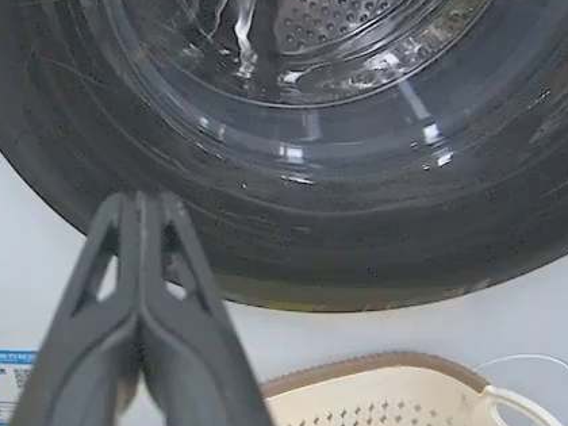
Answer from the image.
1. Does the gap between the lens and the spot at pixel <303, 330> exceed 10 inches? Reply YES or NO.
YES
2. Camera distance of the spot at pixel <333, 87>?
0.495 meters
